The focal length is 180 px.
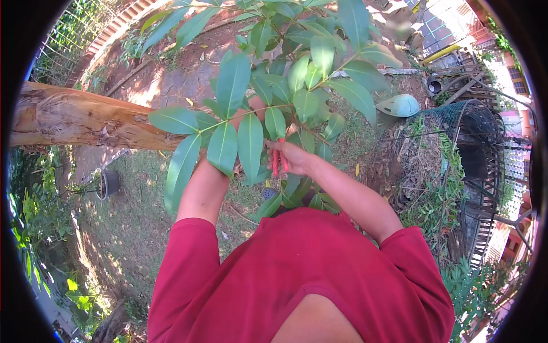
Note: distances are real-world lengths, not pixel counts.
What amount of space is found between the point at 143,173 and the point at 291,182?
1.83 meters

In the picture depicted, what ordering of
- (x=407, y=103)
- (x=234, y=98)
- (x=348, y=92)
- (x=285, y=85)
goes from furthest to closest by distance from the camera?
(x=407, y=103) > (x=285, y=85) > (x=234, y=98) > (x=348, y=92)

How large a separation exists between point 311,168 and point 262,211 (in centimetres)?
36.8

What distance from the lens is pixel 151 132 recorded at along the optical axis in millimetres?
485

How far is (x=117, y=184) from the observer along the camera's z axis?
1.50 metres

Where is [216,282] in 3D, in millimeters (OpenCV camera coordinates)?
(-88, 155, 212)

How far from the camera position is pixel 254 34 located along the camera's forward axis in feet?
1.15

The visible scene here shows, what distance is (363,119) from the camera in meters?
1.41

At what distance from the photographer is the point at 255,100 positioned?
44.8 cm

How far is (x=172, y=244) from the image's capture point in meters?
0.21

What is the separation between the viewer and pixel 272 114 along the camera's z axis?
0.35m

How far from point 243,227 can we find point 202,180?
1363mm

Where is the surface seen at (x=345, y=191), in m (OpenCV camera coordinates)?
(0.159, 0.034, 0.383)

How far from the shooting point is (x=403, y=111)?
3.615 feet

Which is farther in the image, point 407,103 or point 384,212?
point 407,103

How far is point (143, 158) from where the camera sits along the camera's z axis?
1.50 m

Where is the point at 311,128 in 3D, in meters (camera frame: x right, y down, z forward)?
(0.101, -0.138, 0.491)

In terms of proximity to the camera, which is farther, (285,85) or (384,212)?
(285,85)

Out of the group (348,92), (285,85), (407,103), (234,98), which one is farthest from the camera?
(407,103)

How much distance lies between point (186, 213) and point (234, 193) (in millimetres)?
1259

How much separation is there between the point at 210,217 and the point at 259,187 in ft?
3.92

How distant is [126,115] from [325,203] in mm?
692

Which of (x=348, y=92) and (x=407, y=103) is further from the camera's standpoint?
(x=407, y=103)
